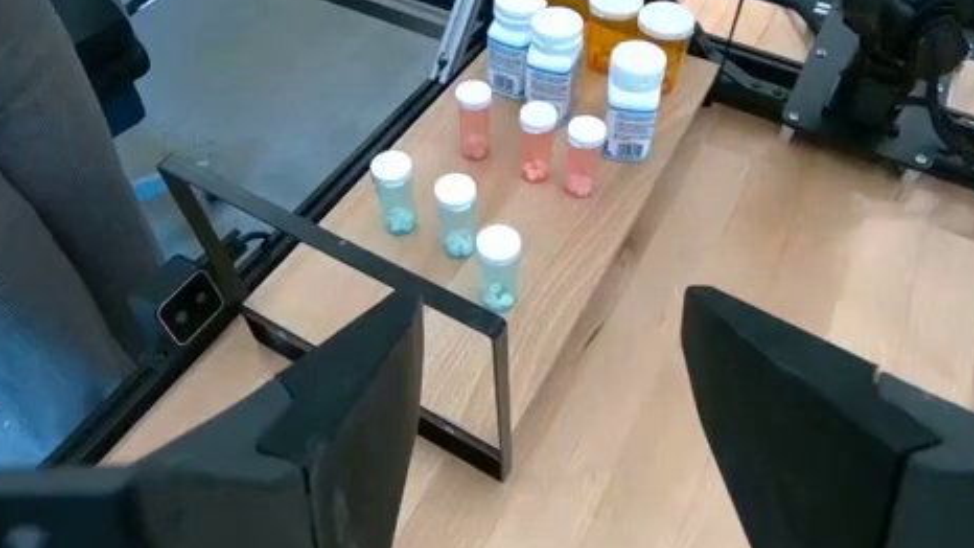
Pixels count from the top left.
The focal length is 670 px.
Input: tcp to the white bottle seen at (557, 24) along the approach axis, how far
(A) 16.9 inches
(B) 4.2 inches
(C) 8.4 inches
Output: A
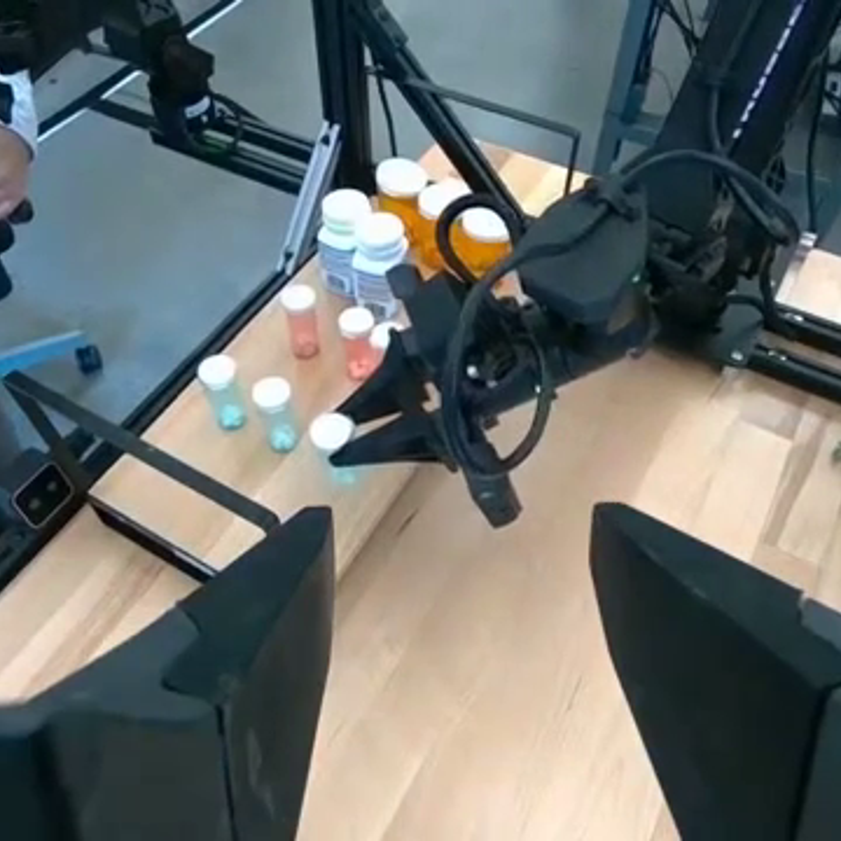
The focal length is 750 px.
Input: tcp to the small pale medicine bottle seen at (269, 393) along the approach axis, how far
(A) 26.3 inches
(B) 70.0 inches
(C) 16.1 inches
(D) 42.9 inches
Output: C
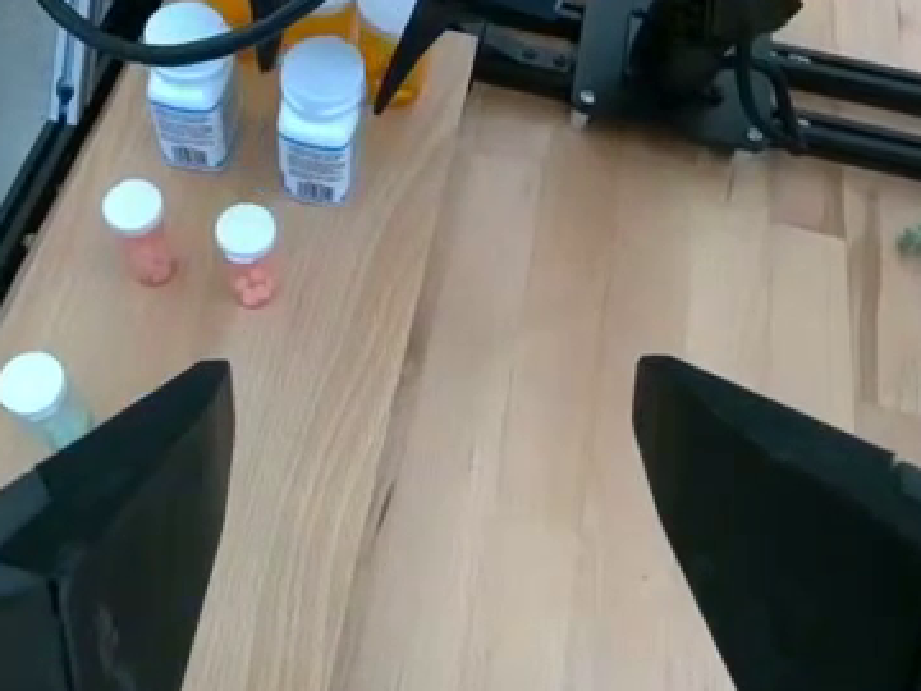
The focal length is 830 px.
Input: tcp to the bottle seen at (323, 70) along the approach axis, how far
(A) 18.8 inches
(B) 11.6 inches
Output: B
